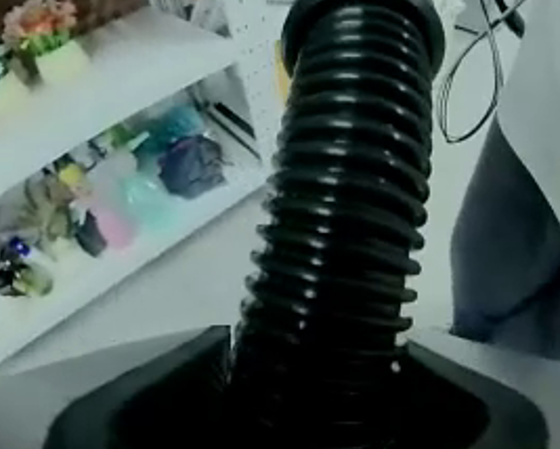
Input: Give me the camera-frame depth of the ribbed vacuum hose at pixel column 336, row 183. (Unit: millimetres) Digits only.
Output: 91
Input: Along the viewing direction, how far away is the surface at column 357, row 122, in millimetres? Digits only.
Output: 92
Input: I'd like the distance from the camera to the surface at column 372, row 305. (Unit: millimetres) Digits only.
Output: 92
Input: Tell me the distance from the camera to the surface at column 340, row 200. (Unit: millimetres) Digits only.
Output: 92
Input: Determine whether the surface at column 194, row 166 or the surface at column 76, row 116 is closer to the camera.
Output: surface at column 76, row 116
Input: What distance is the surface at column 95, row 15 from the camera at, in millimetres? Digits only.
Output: 862
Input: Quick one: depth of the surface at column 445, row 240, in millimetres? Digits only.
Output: 932
